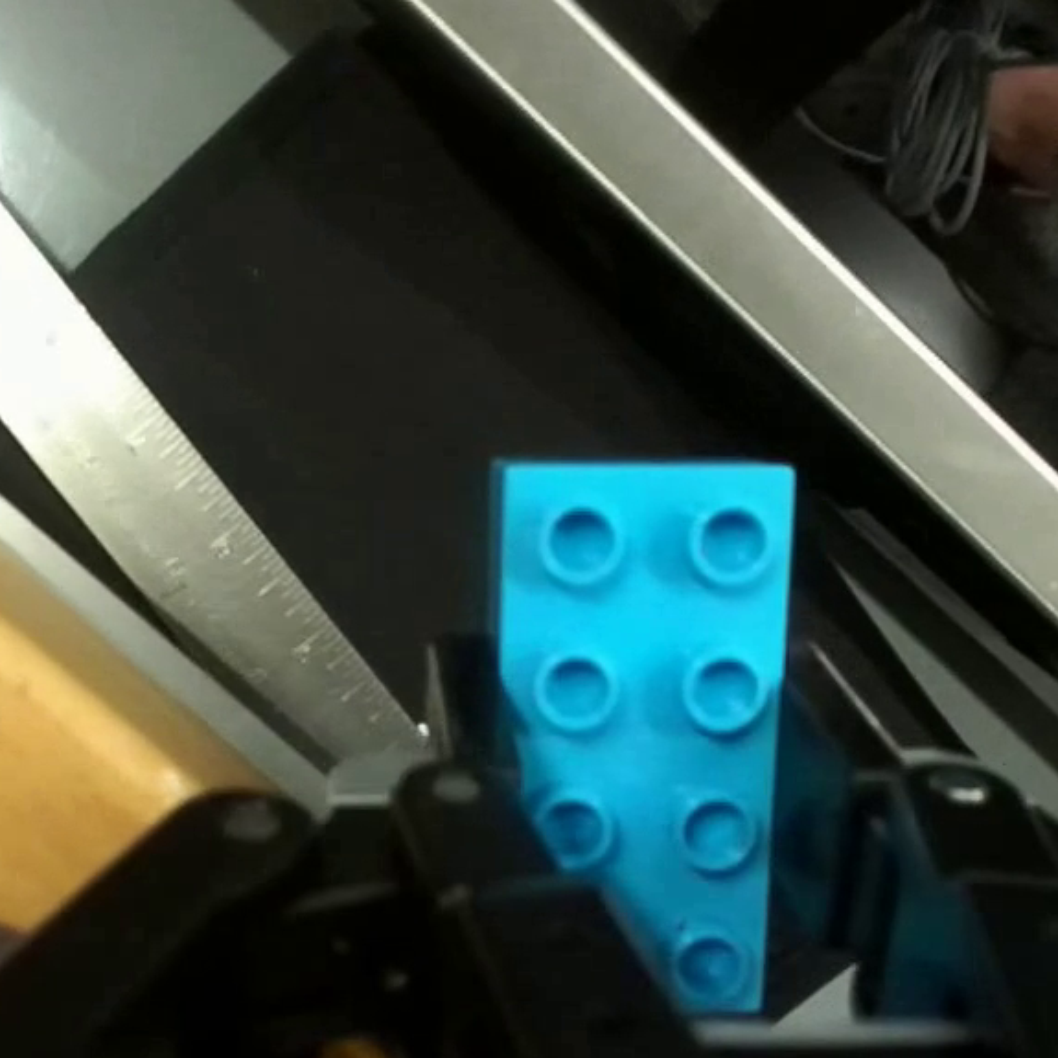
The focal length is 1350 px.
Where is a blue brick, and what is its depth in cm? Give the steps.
Location: (643, 545)
Opposite edges: (516, 734), (775, 738)
Span in the image = sqrt((775 - 516)^2 + (738 - 734)^2) = 259 px
Physical span ≈ 2.9 cm
Distance = focal length * physical span / span in the image = 1350 * 2.9 / 259 = 15.1 cm
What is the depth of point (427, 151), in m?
0.283
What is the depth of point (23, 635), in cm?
17.8
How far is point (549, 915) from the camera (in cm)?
9.8
